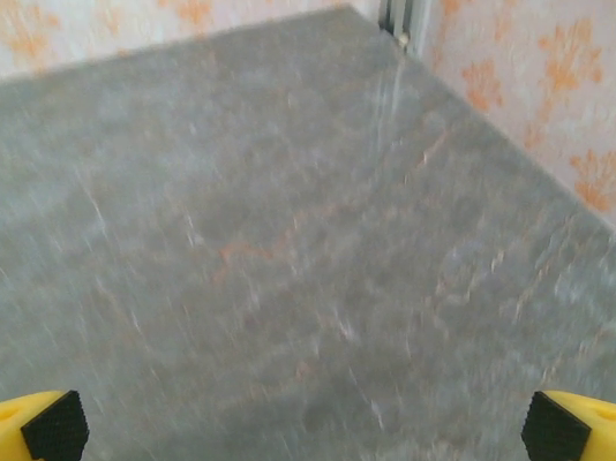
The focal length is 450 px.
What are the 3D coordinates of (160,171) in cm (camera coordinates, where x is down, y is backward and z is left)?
(-3.9, -30.0, 9.8)

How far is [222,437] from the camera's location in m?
0.19

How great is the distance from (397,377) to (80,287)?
6.71 inches

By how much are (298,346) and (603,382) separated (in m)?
0.14

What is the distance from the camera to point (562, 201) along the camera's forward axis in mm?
275

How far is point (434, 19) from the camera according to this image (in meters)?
0.45

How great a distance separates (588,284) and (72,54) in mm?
426

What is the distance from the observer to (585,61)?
0.31 meters

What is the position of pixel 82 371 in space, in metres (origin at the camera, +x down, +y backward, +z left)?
(0.066, -0.207, 0.106)

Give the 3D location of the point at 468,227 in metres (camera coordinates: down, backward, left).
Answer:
(-0.002, -0.263, -0.093)

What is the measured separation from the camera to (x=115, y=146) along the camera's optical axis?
1.041ft

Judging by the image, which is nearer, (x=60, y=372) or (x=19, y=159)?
(x=60, y=372)

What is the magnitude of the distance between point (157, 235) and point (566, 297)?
225 millimetres

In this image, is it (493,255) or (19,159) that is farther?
(19,159)

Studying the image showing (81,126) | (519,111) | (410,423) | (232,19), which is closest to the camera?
(410,423)

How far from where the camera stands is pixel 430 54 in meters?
0.47

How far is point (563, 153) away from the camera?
34.9 centimetres

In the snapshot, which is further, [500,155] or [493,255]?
[500,155]

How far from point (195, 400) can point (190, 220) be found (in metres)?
0.11

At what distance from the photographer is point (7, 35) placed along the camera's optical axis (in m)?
0.36

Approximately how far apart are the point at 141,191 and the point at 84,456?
159 millimetres

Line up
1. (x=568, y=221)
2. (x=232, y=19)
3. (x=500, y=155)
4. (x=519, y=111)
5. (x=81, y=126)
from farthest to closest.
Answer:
(x=232, y=19)
(x=519, y=111)
(x=81, y=126)
(x=500, y=155)
(x=568, y=221)

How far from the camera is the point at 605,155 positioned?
1.033ft
